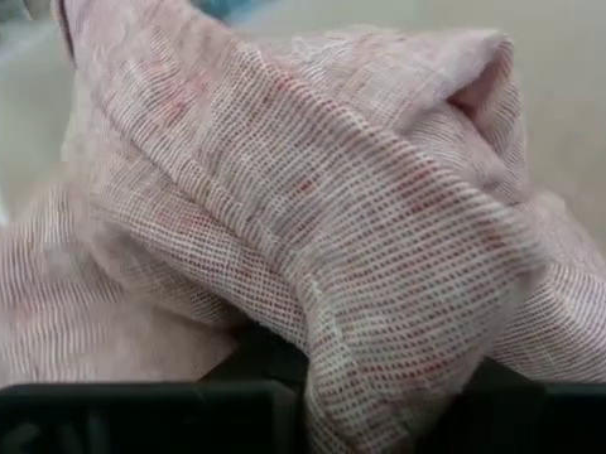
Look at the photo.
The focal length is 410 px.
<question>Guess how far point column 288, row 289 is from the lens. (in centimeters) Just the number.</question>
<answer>7.2</answer>
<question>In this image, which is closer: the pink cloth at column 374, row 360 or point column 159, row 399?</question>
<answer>point column 159, row 399</answer>
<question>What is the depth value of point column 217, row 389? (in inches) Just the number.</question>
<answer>1.4</answer>
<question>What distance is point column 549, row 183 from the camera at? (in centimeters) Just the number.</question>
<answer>29.4</answer>
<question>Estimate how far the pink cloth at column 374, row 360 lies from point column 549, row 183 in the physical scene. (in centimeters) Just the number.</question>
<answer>29.2</answer>
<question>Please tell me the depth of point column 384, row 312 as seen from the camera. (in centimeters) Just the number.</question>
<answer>6.1</answer>
